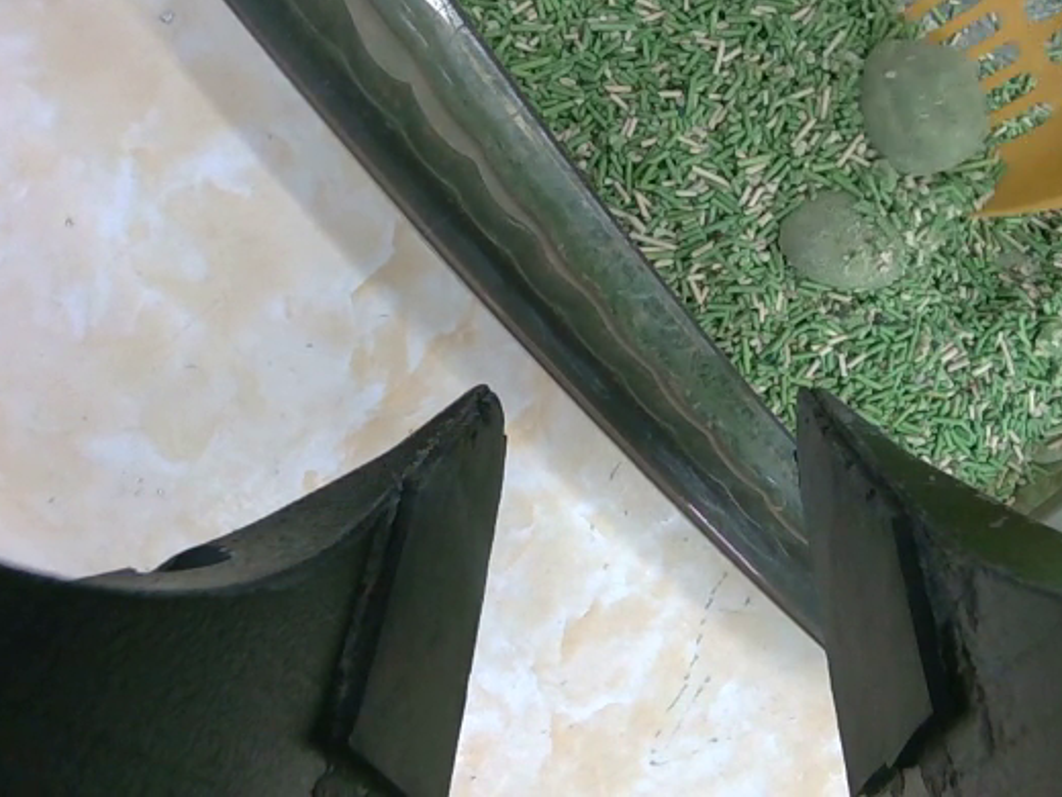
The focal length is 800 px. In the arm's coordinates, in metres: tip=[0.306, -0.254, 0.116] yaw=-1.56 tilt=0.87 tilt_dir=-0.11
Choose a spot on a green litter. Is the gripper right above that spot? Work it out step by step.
Green litter: at (687, 21)
Going straight down, the gripper lands at: (639, 398)
Offset right in the picture ≈ 0.017 m
Offset up in the picture ≈ 0.092 m
Picture right, in the arm's axes = (cos(yaw), sin(yaw)) = (cos(-1.56), sin(-1.56)) = (0.011, -1.000)
Picture up, in the arm's axes = (-sin(yaw), cos(yaw)) = (1.000, 0.011)
Move = offset right × picture right + offset up × picture up = 0.017 × (0.011, -1.000) + 0.092 × (1.000, 0.011) = (0.092, -0.016) m
New position = tip + move = (0.306, -0.254) + (0.092, -0.016) = (0.398, -0.270) m
Length of the move = √(0.092² + (-0.016)²) = 0.093 m
Lined up (within 0.02 m)? 0.093 ≥ 0.02, so no
